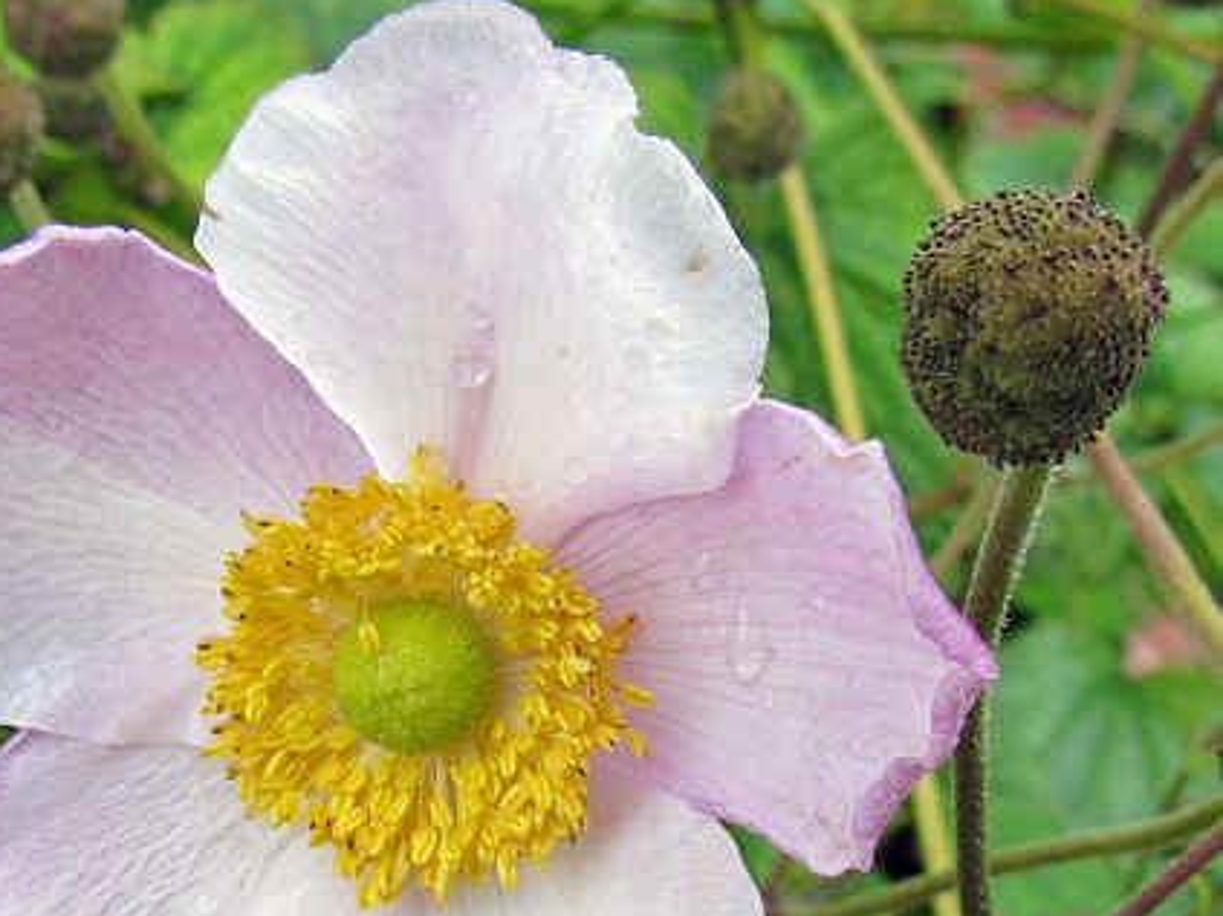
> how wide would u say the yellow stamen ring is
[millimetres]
about 24 millimeters
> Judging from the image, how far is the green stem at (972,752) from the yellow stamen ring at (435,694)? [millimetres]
about 36 millimeters
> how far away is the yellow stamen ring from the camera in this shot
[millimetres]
about 188 millimeters
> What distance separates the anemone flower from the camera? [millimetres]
about 189 millimeters
